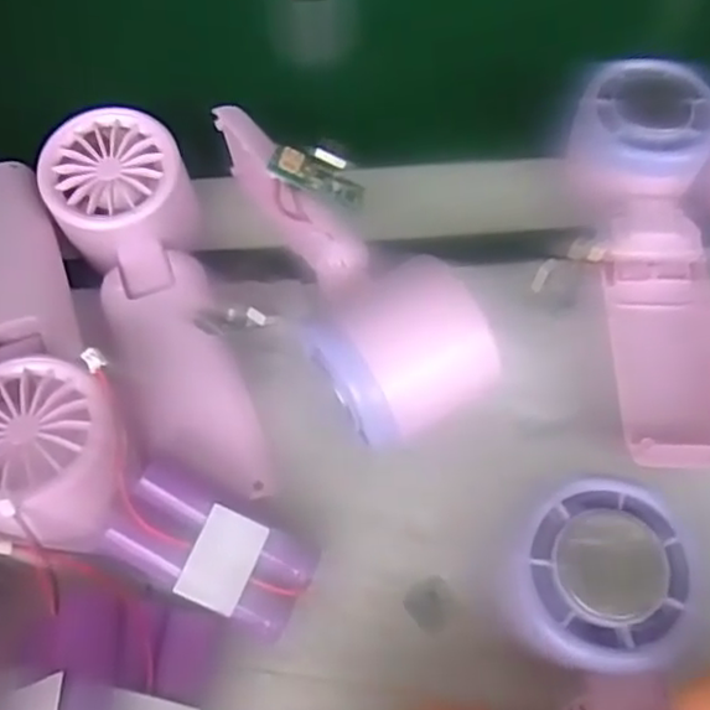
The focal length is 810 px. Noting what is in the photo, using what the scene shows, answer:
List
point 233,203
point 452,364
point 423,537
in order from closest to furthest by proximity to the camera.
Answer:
point 452,364, point 423,537, point 233,203

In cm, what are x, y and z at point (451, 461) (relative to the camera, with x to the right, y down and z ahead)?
(3.7, 4.0, 30.5)

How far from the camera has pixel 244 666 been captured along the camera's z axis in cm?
27.0

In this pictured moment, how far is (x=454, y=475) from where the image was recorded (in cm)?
30.3

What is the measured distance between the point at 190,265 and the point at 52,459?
0.102 meters

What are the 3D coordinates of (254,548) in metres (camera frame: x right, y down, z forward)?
(-0.033, 0.063, 0.265)

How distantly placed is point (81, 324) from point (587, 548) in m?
0.195

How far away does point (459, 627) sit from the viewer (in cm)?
28.3

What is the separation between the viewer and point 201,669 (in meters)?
0.265

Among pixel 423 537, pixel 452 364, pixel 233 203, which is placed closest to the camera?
pixel 452 364

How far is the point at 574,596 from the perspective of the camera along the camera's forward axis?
0.232 metres

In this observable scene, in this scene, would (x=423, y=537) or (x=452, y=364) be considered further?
(x=423, y=537)

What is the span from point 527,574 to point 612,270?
5.66 inches

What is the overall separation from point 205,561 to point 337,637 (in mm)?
56

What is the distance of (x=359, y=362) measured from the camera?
0.863 feet

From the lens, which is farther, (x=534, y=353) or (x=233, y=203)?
(x=233, y=203)

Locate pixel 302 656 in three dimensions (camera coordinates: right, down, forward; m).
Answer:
(-0.018, 0.102, 0.275)

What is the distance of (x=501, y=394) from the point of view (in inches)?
12.40

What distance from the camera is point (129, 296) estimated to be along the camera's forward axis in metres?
0.310

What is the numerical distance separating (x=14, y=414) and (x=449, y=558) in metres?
0.156

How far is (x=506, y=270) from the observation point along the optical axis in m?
0.334

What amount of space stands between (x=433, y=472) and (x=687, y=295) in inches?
4.81

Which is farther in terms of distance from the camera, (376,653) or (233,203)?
(233,203)
